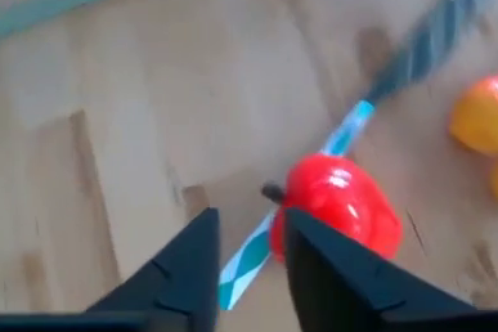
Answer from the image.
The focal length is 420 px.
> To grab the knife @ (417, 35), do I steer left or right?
Right, that's it.
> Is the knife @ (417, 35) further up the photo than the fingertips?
Yes.
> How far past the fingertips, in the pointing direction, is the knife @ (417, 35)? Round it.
11 centimeters from the fingertips.
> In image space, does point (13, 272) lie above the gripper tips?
No.
